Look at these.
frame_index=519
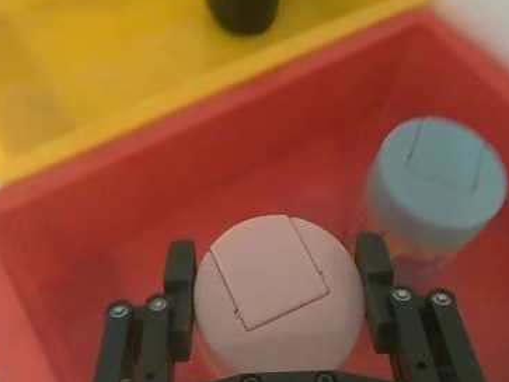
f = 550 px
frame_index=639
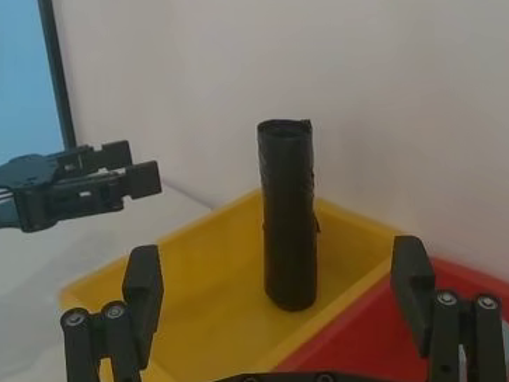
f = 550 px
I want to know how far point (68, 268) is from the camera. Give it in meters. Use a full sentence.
The scene depth at point (68, 268) is 0.568 m.

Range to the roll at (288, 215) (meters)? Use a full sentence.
The roll at (288, 215) has a depth from the camera of 0.442 m.

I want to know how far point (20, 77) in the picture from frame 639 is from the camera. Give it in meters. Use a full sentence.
Point (20, 77) in the picture from frame 639 sits 1.140 m from the camera.

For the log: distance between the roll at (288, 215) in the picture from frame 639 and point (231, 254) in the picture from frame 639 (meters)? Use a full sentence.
Point (231, 254) in the picture from frame 639 lies at a distance from the roll at (288, 215) in the picture from frame 639 of about 0.101 m.

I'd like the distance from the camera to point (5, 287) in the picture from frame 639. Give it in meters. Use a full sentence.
Relative to the camera, point (5, 287) in the picture from frame 639 sits at a depth of 0.549 m.

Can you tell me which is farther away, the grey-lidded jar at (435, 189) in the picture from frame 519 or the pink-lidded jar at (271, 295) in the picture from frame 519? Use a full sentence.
Of the two, the grey-lidded jar at (435, 189) in the picture from frame 519 and the pink-lidded jar at (271, 295) in the picture from frame 519, the farther is the grey-lidded jar.

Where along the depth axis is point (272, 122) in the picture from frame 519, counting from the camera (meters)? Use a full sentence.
Point (272, 122) in the picture from frame 519 appears at a camera distance of 0.261 m.

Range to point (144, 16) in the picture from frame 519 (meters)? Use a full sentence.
As far as I can tell, point (144, 16) in the picture from frame 519 is 0.337 m from the camera.

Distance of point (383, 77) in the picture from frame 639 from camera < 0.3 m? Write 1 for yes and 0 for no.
0

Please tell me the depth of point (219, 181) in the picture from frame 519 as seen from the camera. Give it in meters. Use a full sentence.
The estimated depth of point (219, 181) in the picture from frame 519 from the camera is 0.275 m.

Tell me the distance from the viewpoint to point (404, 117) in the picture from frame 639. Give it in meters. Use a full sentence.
Measured from the camera, point (404, 117) in the picture from frame 639 is 0.428 m away.

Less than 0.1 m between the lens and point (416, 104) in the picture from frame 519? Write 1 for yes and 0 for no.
0

